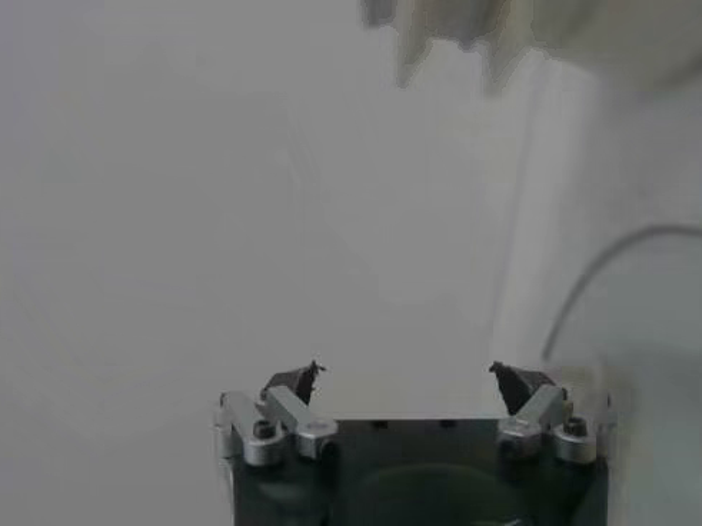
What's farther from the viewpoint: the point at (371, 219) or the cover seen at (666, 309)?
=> point at (371, 219)
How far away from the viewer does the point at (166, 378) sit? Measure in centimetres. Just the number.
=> 58.4
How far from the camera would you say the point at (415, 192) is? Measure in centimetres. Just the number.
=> 58.4
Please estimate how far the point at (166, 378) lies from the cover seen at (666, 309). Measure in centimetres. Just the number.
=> 53.2
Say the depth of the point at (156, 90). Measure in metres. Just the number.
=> 0.559
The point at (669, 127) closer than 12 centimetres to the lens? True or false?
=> False
